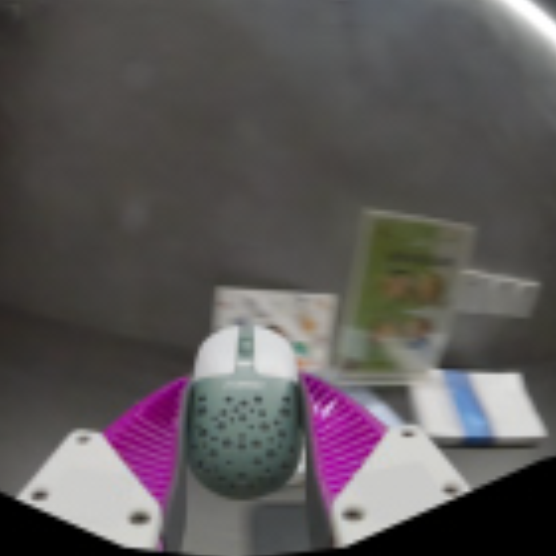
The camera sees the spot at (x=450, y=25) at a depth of 47.6 cm.
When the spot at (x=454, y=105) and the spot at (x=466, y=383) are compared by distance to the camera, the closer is the spot at (x=454, y=105).
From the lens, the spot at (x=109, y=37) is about 43.9 cm away.
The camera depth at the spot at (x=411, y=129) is 54.4 cm.
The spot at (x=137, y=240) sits 56.4 cm from the camera.
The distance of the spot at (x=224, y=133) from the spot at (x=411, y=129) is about 32.8 cm.
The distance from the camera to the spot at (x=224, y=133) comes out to 52.0 cm.
